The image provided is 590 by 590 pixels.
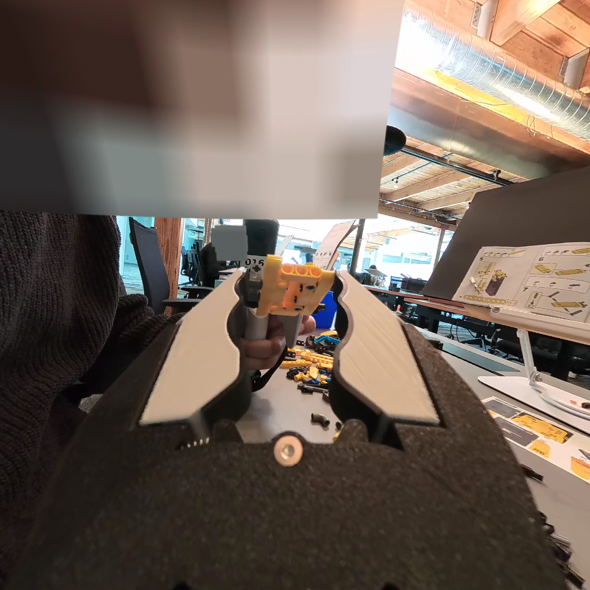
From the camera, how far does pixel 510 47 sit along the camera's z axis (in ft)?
7.851

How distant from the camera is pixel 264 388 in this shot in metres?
0.324

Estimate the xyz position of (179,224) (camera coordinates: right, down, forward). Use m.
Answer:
(-0.903, -0.550, 1.937)

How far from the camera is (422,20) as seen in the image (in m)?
1.740

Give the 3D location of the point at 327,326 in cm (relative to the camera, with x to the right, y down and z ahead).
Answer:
(9.2, 8.9, 70.9)

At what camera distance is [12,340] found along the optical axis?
0.177 m

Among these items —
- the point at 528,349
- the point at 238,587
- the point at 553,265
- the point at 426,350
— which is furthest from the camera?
the point at 528,349

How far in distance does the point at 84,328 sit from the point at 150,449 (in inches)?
10.28

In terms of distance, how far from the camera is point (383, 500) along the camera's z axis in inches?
1.78

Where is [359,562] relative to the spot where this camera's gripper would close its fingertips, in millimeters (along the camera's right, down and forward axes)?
(10, 56, -114)

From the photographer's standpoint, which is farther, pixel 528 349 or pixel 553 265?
pixel 528 349

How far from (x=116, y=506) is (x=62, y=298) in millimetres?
244

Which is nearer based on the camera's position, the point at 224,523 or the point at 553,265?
the point at 224,523

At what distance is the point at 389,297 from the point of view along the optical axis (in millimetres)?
2875

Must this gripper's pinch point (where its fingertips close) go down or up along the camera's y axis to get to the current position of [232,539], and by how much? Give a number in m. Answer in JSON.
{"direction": "down", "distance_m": 0.055}

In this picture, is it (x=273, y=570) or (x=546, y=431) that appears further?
(x=546, y=431)

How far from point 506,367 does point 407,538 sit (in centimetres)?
75.1

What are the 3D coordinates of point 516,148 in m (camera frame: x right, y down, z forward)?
(2.623, -1.738, 2.933)

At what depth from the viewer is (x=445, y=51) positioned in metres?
1.865

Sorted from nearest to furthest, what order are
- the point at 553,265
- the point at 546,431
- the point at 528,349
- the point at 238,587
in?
the point at 238,587
the point at 546,431
the point at 553,265
the point at 528,349

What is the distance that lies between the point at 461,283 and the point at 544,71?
3.782 metres

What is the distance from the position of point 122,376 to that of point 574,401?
24.16 inches

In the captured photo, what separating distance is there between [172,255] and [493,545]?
2.163m

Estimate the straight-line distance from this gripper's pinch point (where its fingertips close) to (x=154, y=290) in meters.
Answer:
1.272

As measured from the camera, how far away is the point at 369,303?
0.105 m

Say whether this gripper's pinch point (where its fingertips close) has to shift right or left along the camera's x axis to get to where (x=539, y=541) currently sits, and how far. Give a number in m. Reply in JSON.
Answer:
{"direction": "right", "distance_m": 0.043}

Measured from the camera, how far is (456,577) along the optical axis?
0.123 feet
